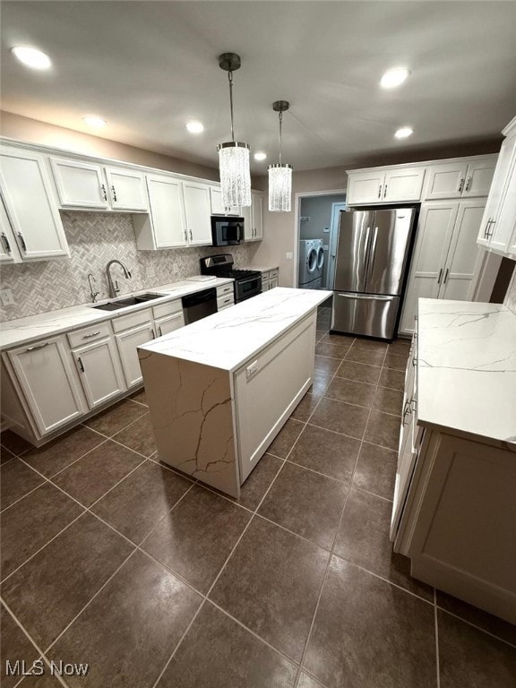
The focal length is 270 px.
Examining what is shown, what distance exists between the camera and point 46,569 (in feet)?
4.45

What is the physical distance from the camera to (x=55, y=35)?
131cm

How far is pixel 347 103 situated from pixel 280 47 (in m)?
0.90

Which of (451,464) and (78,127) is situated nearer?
(451,464)

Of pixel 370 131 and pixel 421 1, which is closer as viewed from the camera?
pixel 421 1

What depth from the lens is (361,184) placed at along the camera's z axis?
3.60 meters

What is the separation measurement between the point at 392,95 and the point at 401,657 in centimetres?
315

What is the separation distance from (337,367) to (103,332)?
247 cm

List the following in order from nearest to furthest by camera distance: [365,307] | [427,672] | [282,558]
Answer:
[427,672], [282,558], [365,307]

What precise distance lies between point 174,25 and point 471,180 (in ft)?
10.9

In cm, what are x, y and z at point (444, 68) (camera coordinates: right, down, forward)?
(111, -164, 162)

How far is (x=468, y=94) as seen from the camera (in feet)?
6.42

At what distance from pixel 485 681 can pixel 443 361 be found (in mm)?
1205

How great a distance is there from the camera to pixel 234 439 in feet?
4.94

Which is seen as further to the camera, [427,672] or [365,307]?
[365,307]

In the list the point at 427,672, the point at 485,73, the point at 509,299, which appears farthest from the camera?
the point at 509,299

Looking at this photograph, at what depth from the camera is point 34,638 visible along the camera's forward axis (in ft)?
3.68

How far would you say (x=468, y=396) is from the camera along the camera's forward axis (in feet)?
3.61

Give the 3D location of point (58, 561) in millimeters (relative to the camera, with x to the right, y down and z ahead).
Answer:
(-1014, 1105, 1389)

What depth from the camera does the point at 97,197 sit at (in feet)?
8.02

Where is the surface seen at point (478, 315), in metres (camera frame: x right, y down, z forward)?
(1.67, -0.21, 2.07)

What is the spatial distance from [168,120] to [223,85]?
79 centimetres

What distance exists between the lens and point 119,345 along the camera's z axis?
99.2 inches
